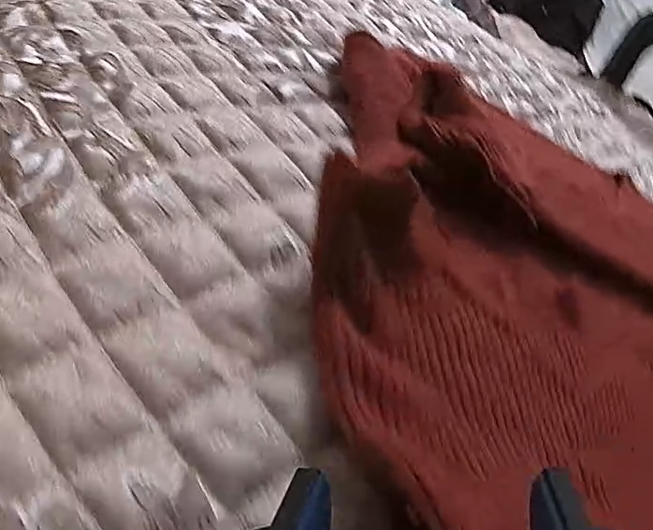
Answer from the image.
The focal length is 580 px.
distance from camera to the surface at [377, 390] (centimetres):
15.9
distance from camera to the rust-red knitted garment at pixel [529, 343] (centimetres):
20.6
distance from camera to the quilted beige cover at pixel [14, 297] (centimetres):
14.4
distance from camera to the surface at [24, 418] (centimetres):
12.4
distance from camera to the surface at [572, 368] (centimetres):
21.0
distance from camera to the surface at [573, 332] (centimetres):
22.9
